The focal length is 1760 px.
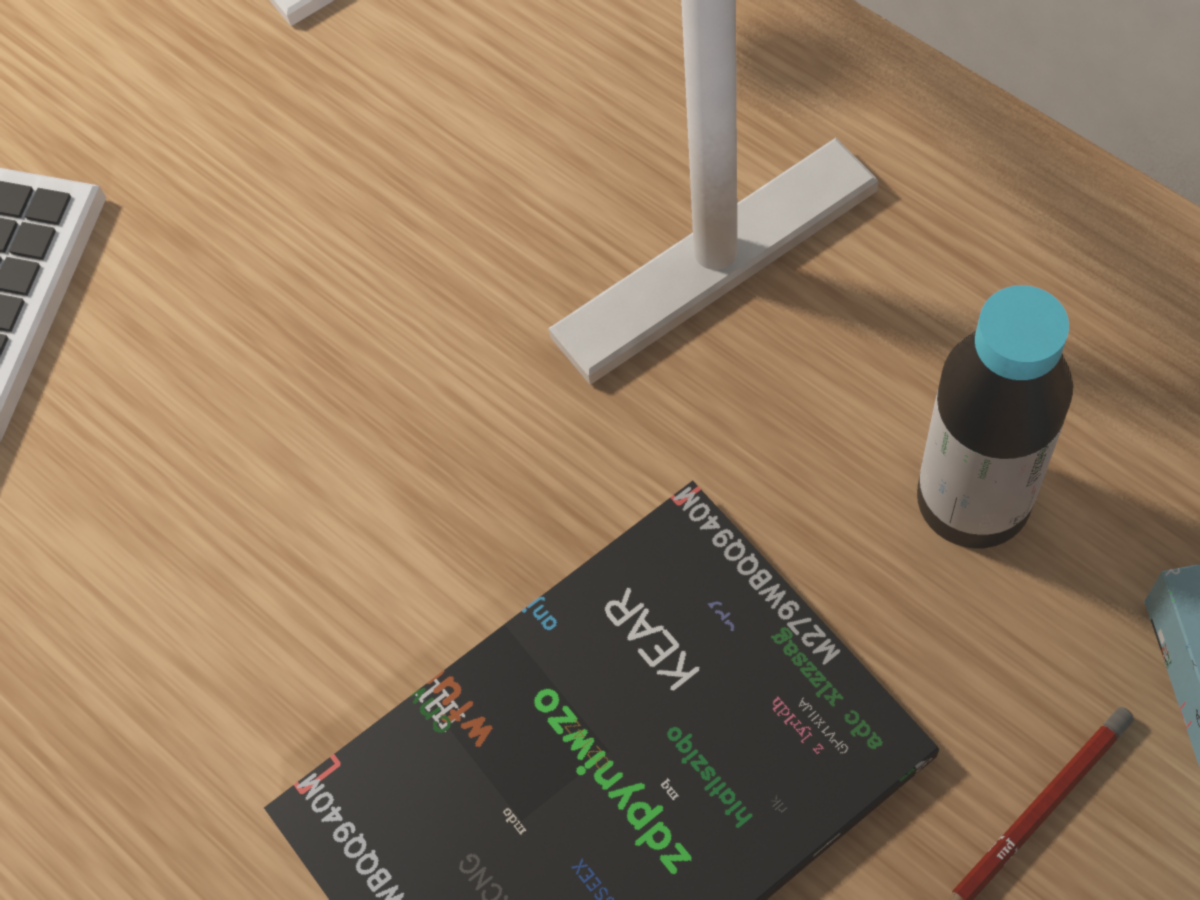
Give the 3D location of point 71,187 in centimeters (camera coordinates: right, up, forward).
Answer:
(-24.4, 12.1, 81.2)

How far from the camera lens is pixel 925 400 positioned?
2.453ft

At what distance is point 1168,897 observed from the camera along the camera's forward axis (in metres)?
0.65

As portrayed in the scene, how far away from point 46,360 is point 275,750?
21.7cm

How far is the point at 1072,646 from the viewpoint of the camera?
2.284 feet

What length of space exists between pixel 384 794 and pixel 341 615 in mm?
83

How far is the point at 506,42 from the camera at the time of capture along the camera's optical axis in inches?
33.34

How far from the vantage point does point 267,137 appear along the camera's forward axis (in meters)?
0.83

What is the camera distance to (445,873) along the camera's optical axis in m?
0.66

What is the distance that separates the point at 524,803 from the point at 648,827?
0.05 m

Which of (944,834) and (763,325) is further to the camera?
(763,325)

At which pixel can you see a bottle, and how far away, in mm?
(996, 420), 621 mm

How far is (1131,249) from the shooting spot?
2.532ft

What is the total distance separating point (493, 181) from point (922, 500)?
0.25 m

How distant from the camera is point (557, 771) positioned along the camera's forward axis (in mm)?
678

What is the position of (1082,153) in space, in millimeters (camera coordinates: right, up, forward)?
(218, 134, 795)

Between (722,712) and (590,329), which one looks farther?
(590,329)
